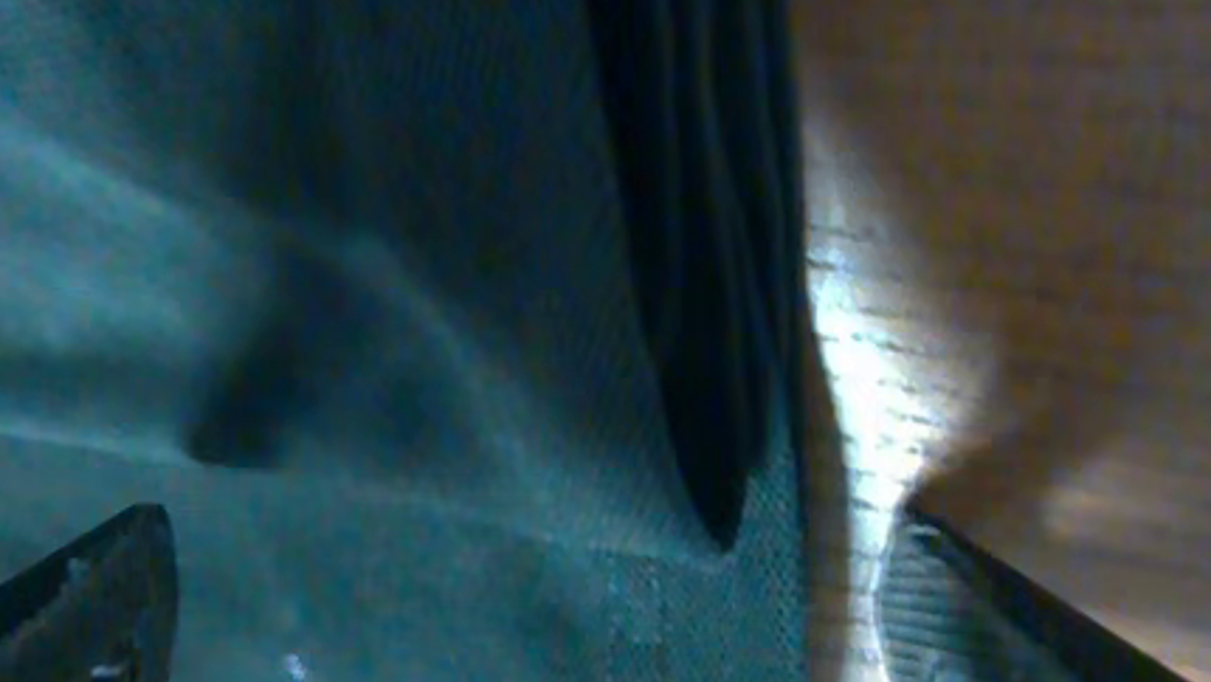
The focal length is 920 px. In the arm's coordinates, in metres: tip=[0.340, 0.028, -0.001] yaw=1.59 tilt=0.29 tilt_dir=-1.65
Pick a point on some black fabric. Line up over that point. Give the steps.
Black fabric: pixel (150, 198)
Where the gripper would land: (554, 528)
Gap right in the image: about -0.046 m
Gap up in the image: about 0.035 m
Image right, in the arm's axes = (cos(yaw), sin(yaw)) = (cos(1.59), sin(1.59)) = (-0.019, 1.000)
Image up, in the arm's axes = (-sin(yaw), cos(yaw)) = (-1.000, -0.019)
Move = gap right * image right + gap up * image up = -0.046 * (-0.019, 1.000) + 0.035 * (-1.000, -0.019) = (-0.034, -0.047) m
New position = tip + move = (0.340, 0.028) + (-0.034, -0.047) = (0.306, -0.019) m
Length of the move = sqrt((-0.034)^2 + (-0.047)^2) = 0.058 m
Lined up to begin with (within 0.02 m)? 0.058 >= 0.02, so no
